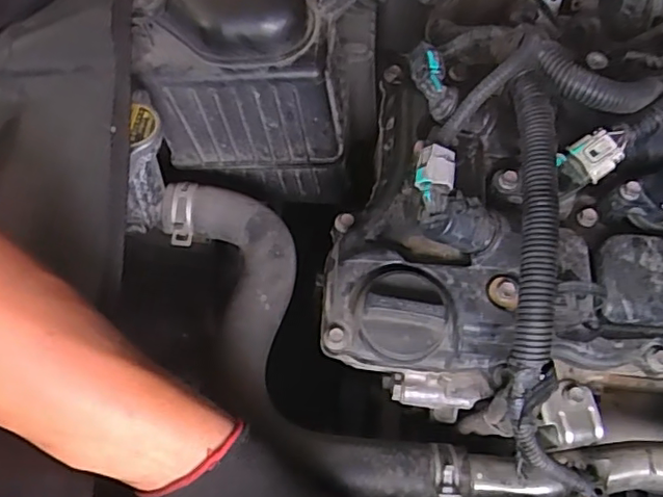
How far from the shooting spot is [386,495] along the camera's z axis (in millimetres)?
383

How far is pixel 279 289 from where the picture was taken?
0.435 m

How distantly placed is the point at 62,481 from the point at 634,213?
14.76 inches

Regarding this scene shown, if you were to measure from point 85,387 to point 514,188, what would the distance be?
0.906 ft

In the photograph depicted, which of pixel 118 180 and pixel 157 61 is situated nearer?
pixel 118 180

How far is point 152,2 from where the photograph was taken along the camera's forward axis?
404mm

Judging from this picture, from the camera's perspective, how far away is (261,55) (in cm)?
41.6

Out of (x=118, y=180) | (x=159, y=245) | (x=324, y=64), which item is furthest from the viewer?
(x=159, y=245)

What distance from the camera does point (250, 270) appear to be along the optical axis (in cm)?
43.7

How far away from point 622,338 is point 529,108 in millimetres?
161

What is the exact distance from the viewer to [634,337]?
394 mm

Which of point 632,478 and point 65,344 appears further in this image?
point 632,478

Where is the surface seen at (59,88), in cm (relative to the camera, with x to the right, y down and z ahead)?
(-18.4, -10.8, 40.7)

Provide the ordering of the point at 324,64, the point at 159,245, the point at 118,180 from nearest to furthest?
the point at 118,180, the point at 324,64, the point at 159,245

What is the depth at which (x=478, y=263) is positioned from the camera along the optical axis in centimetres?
37.4

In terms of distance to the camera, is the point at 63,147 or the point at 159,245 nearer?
the point at 63,147

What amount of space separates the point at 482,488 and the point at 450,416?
0.173ft

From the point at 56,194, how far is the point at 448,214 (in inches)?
9.91

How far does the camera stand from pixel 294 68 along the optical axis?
0.419 meters

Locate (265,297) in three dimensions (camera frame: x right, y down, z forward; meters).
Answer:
(-0.047, 0.035, 0.425)

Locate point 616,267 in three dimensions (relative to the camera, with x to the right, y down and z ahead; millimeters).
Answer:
(183, 12, 387)

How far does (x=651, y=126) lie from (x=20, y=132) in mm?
416

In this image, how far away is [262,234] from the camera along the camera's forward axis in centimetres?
44.8
